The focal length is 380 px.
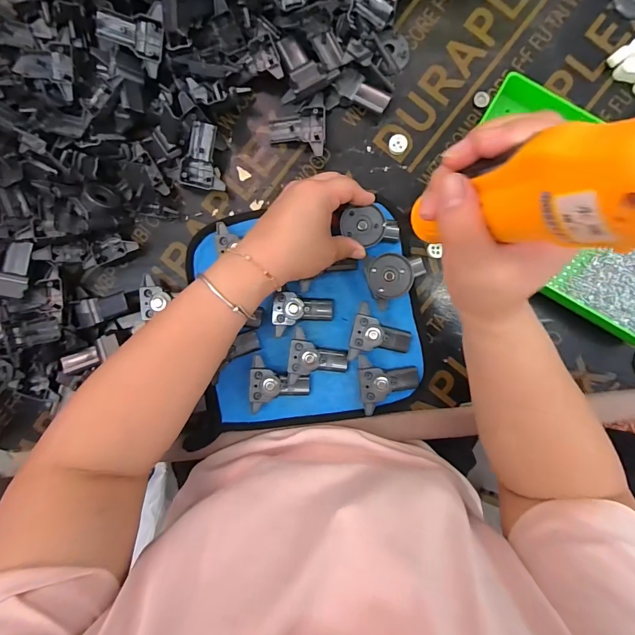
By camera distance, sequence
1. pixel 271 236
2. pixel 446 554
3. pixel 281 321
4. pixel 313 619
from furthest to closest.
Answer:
1. pixel 281 321
2. pixel 271 236
3. pixel 446 554
4. pixel 313 619

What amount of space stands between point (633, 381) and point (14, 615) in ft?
1.67

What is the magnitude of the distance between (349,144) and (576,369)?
1.047 ft

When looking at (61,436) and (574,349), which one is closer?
(61,436)

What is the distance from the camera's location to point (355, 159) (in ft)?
1.26

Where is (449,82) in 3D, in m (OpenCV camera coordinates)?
(0.130, -0.231, 0.376)

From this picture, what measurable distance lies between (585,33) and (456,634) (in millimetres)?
506

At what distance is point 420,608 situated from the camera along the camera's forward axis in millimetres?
212

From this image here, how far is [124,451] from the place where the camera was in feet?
0.92

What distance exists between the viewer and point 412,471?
0.30 meters

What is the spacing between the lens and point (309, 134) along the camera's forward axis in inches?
14.68

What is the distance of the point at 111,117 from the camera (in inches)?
14.28

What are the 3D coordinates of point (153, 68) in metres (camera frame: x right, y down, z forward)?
(-0.157, -0.237, 0.365)

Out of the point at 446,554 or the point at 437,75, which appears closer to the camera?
the point at 446,554

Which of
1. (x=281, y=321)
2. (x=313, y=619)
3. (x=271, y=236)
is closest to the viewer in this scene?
(x=313, y=619)

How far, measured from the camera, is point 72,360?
0.39 m

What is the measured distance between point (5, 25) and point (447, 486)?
59.5 centimetres

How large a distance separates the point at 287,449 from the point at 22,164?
373 mm

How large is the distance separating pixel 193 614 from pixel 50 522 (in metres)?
0.11

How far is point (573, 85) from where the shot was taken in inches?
14.62

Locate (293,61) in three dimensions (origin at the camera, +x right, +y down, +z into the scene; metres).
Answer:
(-0.023, -0.238, 0.356)

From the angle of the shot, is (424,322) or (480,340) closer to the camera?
(480,340)

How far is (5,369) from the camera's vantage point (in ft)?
1.23
